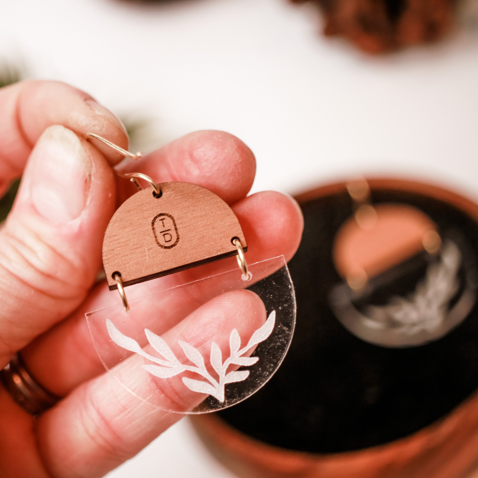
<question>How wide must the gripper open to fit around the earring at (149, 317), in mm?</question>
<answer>43</answer>
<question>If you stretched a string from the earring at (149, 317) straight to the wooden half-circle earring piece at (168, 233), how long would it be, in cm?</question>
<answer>2</answer>
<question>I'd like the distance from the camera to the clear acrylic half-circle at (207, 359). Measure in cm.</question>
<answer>14</answer>
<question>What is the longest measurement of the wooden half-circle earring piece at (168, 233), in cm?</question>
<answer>3</answer>
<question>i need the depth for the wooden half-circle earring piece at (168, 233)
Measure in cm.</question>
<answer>15</answer>
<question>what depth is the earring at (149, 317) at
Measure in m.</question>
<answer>0.15</answer>
